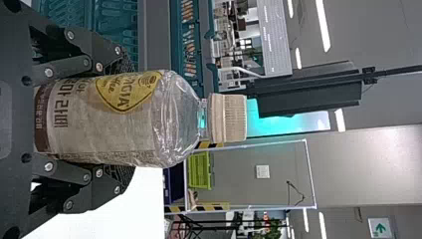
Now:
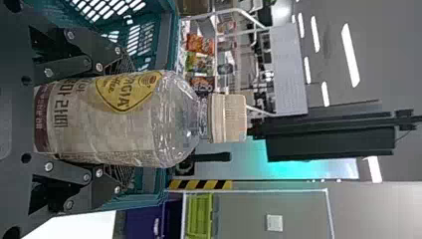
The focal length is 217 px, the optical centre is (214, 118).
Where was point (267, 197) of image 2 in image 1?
[255, 151]
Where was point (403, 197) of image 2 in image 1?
[363, 141]
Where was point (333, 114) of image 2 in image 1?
[314, 73]
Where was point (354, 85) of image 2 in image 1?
[326, 49]
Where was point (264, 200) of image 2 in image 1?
[253, 154]
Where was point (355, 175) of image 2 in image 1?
[326, 127]
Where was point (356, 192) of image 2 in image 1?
[329, 140]
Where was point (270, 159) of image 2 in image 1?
[261, 116]
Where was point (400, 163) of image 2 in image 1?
[362, 117]
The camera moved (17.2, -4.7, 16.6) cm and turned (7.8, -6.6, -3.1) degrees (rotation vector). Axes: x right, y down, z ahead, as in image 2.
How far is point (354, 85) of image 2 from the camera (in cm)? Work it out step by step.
In image 1: (326, 49)
Lens distortion: small
With the camera's turn undone = (326, 49) rotated by (-7.8, 6.6, 3.1) degrees = (358, 84)
Parallax in x = 358 - 354 = 4 px, too small to triangulate
Depth ≈ 379.2 cm
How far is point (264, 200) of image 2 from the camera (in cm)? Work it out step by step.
In image 1: (253, 154)
Lens distortion: small
With the camera's turn undone = (253, 154) rotated by (-7.8, 6.6, 3.1) degrees = (278, 190)
Parallax in x = 278 - 264 = 14 px
Pixels from centre = 278 - 214 = 64 px
Depth = (focal length · move right - pixels from centre · move ahead) / parallax = (217 · 17.2 - 64 · 16.6) / 14 = (3732.4 - 1062.4) / 14 = 2670 / 14 = 190.7 cm
